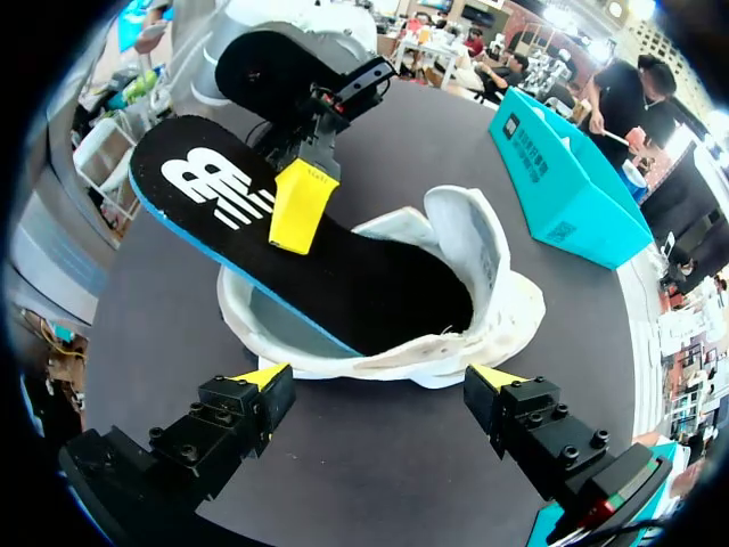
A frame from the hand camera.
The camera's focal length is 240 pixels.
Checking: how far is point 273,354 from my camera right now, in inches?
5 in or so.
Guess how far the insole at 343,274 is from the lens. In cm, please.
Roughly 12 cm.
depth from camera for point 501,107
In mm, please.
Roughly 402 mm from the viewpoint.
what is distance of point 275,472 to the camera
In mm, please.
It's 148 mm away.
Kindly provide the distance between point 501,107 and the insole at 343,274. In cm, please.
Best guess: 58 cm.
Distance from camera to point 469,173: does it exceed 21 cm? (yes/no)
Yes.
